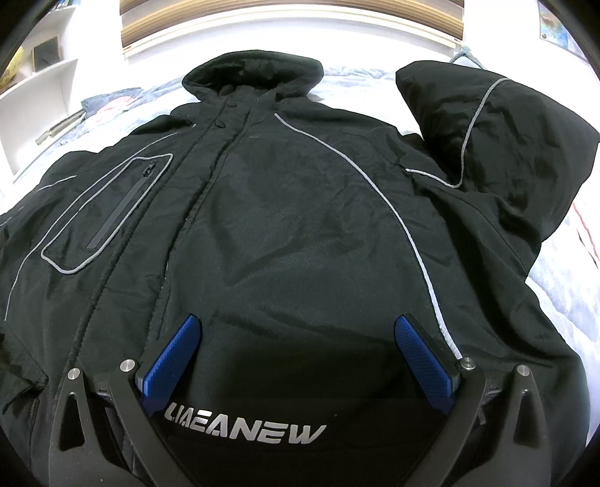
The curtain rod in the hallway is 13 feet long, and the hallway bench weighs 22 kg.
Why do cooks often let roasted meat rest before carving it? Resting helps the meat hold on to more of its juices when it is cut.
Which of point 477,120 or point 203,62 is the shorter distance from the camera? point 477,120
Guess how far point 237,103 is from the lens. around 29.0 centimetres
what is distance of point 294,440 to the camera around 6.2 centimetres
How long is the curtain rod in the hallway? The curtain rod in the hallway is 13 feet long.
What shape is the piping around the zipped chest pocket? It is a long, slanted loop with rounded corners.
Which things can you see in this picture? I can see a dark jacket with pale piping, pale patterned bedding, white shelves, a window blind, a picture on the wall and a gripper with blue pads.
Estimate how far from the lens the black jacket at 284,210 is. around 14.8 centimetres
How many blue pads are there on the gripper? There are two blue pads on the gripper.
